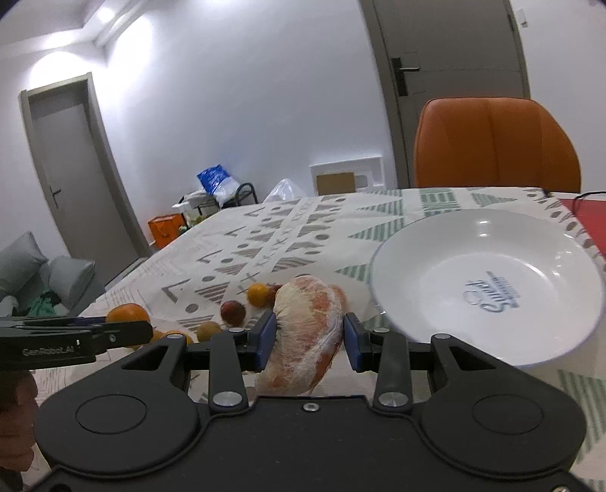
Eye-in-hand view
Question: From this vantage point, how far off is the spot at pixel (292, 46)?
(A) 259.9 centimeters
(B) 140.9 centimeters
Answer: B

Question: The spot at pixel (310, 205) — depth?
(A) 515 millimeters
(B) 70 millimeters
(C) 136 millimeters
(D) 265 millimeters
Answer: A

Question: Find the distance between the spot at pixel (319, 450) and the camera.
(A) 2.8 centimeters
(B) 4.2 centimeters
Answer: B

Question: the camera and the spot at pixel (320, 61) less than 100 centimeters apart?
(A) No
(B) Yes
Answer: A

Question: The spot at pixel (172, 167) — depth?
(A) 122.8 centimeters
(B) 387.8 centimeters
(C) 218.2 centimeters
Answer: C

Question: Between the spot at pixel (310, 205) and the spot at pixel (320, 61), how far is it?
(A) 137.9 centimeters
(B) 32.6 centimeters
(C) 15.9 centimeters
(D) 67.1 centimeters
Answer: A

